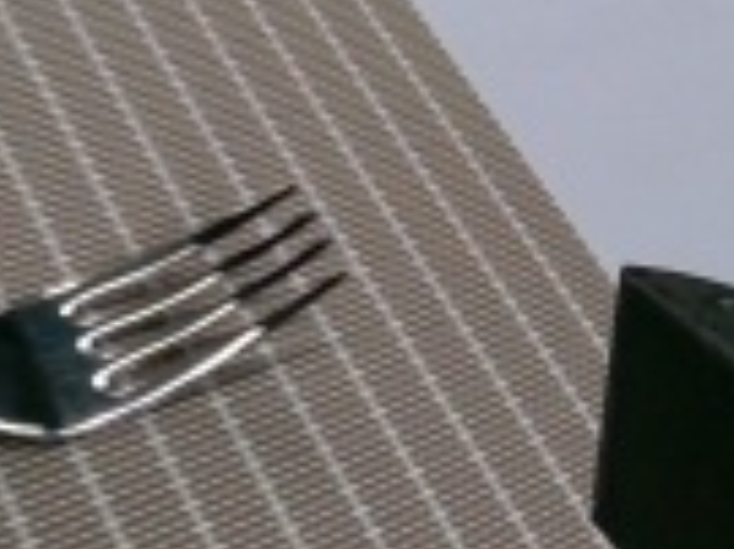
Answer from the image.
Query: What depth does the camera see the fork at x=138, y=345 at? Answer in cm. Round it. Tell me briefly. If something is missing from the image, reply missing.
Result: The fork at x=138, y=345 lies at roughly 18 cm from the camera.
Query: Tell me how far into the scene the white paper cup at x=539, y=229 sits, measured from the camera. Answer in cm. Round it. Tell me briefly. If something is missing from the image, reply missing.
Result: missing
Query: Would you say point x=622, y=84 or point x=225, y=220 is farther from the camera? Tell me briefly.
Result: Of point x=622, y=84 and point x=225, y=220, the one farther from the camera is point x=622, y=84.
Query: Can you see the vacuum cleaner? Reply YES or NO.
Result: NO
